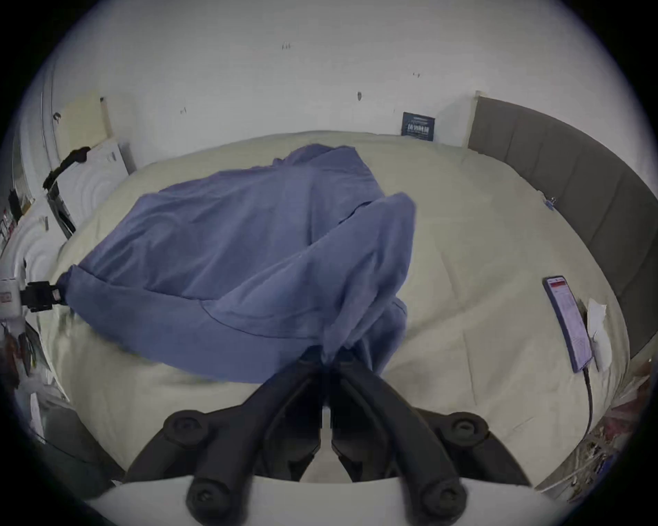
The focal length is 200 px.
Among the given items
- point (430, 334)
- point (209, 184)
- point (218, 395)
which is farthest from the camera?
point (209, 184)

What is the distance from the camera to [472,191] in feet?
1.08

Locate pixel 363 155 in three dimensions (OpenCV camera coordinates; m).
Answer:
(0.092, -0.288, 0.470)

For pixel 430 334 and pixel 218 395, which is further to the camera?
pixel 430 334

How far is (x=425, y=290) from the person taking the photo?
18.8 cm

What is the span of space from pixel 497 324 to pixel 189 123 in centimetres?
144.6

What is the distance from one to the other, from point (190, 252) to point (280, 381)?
0.726ft

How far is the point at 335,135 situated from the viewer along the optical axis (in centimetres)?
69.1

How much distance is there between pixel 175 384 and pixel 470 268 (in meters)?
0.34

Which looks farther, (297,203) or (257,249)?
(297,203)

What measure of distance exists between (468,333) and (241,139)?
1182 mm

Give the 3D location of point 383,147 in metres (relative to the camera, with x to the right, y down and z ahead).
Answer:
(0.169, -0.361, 0.533)

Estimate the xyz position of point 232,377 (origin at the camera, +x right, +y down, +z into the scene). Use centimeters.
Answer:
(-7.4, 8.8, 12.2)

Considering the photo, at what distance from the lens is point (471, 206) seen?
29.3cm

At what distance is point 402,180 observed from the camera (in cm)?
35.7

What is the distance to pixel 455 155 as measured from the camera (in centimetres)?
53.5

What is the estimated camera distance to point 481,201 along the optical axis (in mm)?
306

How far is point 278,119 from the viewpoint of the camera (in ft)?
2.60

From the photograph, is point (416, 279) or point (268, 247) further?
point (268, 247)

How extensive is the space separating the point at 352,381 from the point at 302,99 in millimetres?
1066

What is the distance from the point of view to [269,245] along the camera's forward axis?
220 millimetres

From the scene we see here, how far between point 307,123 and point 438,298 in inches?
38.88

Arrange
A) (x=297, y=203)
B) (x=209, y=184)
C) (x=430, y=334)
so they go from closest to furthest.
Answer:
(x=430, y=334) → (x=297, y=203) → (x=209, y=184)
